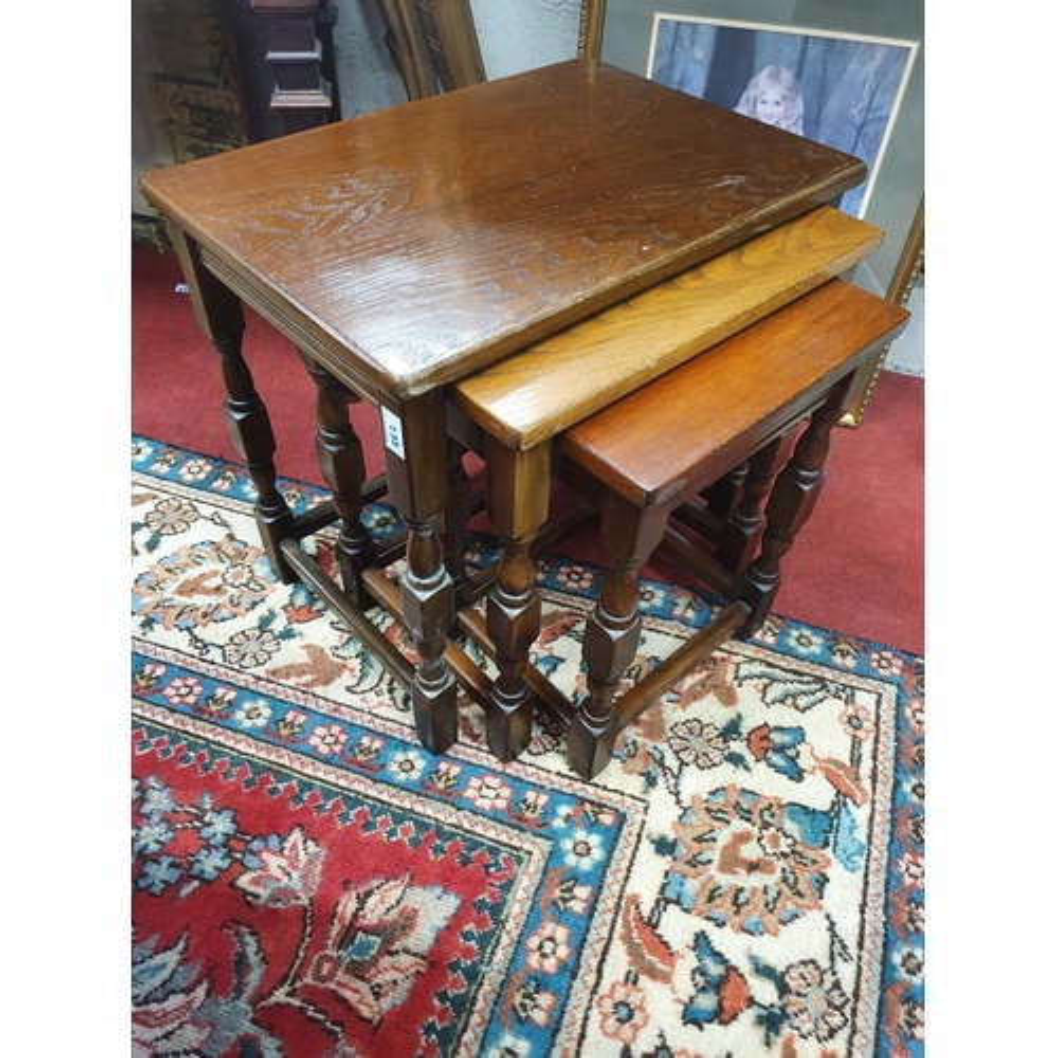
[INFO] longest side of the table leg seen at 238,398: 0.4m
